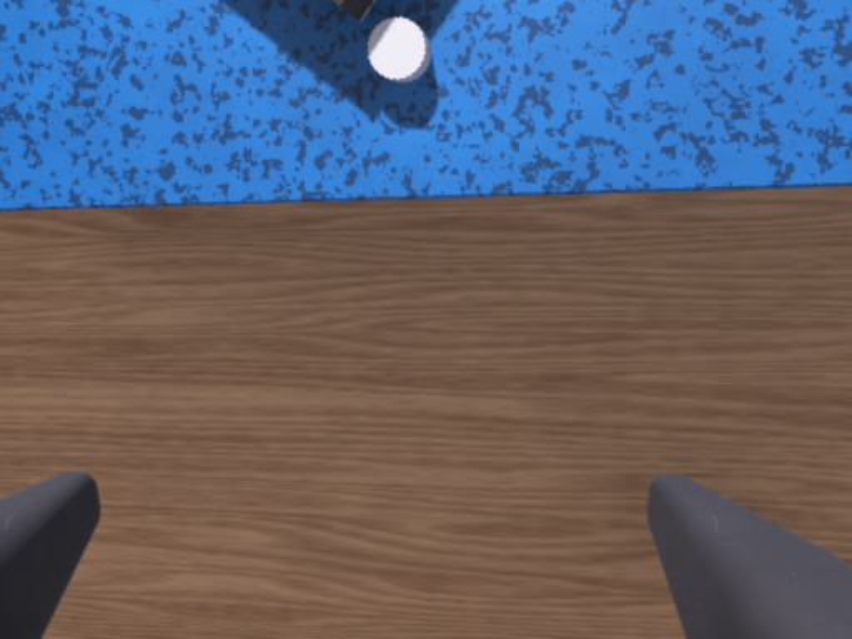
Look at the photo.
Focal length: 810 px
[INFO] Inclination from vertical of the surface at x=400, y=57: 90°
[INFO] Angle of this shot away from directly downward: 15°
